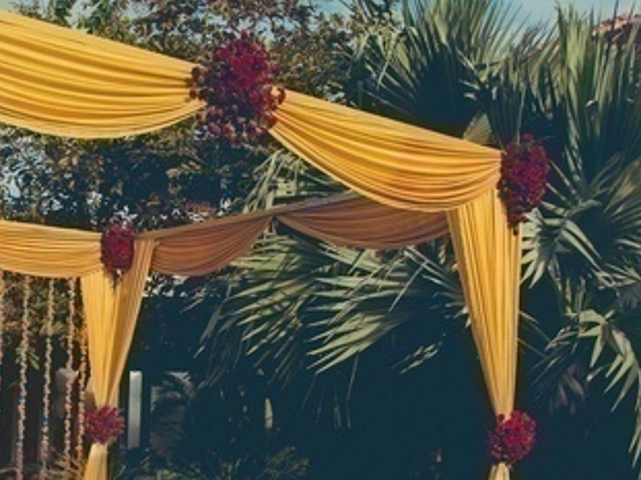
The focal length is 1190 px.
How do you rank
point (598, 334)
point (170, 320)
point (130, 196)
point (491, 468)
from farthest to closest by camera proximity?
point (130, 196) → point (170, 320) → point (598, 334) → point (491, 468)

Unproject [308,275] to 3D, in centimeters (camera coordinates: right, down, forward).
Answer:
(-13, 35, 1169)

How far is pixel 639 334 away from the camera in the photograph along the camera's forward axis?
1011 centimetres

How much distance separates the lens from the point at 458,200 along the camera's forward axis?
7401mm

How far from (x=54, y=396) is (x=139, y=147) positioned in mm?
3518

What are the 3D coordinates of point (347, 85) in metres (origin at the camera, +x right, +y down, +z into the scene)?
(0.25, -1.55, 12.26)

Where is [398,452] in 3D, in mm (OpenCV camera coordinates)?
(874, 2387, 13383)

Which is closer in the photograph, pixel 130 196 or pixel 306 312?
pixel 306 312

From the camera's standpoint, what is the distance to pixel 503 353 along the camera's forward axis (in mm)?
7588

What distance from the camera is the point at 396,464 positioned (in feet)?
44.5

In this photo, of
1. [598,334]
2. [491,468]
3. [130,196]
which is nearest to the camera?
[491,468]

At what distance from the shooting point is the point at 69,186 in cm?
1729

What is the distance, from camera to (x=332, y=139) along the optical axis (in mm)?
6804

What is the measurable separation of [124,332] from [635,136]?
4.80m

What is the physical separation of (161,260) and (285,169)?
243 cm

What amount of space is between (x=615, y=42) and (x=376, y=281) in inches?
125

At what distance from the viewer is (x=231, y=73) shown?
619 cm

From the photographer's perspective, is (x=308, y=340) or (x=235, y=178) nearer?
(x=308, y=340)

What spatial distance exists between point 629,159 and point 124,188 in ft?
26.2

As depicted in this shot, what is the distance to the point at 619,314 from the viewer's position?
33.4ft

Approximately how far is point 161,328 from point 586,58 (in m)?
5.86

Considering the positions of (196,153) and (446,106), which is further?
(196,153)

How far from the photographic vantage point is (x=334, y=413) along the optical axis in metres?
12.3
